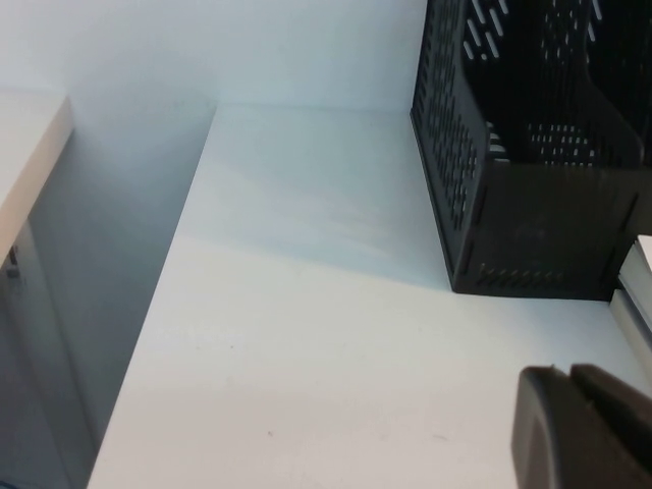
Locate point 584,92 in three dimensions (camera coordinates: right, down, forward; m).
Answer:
(0.205, -0.126, 0.487)

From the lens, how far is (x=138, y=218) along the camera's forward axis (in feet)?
2.270

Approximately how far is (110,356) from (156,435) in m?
0.560

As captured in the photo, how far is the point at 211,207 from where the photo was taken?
1.551 feet

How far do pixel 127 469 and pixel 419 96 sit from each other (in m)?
0.430

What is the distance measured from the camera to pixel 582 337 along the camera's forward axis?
385 mm

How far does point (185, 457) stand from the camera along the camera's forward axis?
0.293 metres

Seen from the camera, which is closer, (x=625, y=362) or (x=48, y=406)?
(x=625, y=362)

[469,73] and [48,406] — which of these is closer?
[469,73]

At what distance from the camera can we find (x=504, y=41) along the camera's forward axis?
21.96 inches

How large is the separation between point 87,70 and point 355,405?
440 mm

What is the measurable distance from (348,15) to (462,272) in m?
0.289

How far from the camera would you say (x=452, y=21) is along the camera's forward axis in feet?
1.510

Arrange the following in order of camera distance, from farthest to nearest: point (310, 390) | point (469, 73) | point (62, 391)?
1. point (62, 391)
2. point (469, 73)
3. point (310, 390)

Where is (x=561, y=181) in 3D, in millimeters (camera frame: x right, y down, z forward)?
(141, -42, 365)

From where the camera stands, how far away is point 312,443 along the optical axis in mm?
305

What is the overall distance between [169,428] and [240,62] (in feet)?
1.286

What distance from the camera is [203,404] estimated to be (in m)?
0.319

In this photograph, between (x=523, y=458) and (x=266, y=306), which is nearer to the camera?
(x=523, y=458)

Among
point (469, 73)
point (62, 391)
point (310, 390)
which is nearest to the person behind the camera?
point (310, 390)

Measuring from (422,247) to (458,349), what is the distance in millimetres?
106

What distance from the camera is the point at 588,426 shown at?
87mm

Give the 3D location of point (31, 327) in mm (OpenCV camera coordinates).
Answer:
(-318, 82, 677)
